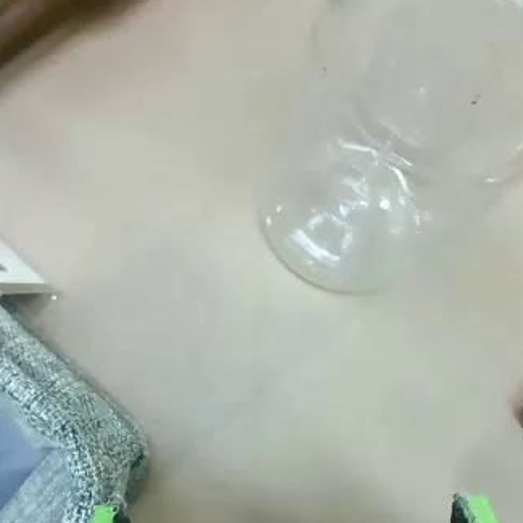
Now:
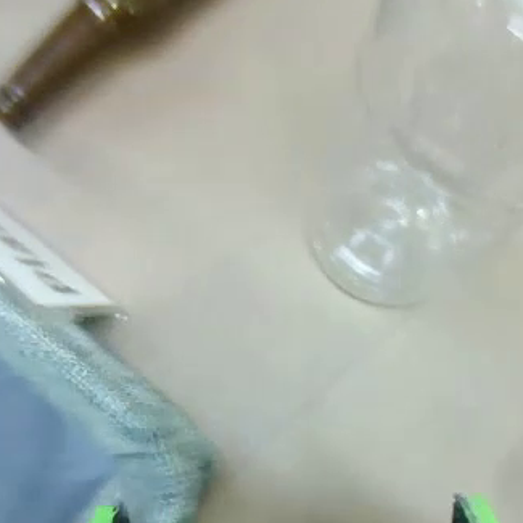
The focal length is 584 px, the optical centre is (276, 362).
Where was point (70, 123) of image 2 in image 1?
[12, 92]
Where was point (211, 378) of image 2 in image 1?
[149, 366]
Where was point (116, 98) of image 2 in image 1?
[63, 68]
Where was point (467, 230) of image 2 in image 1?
[430, 215]
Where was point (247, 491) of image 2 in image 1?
[185, 489]
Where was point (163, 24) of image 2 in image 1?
out of view
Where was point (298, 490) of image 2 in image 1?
[241, 489]
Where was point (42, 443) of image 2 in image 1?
out of view
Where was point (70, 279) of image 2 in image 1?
out of view
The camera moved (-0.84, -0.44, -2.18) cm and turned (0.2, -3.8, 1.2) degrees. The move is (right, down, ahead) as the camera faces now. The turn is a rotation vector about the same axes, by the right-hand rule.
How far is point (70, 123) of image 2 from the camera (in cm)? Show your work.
Same point in image 1: (12, 92)
Lens distortion: too large to triangulate
Depth by eye ~ 29.1 cm
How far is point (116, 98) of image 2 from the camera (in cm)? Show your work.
Same point in image 1: (63, 68)
Lens distortion: too large to triangulate
Depth by eye ~ 29.5 cm
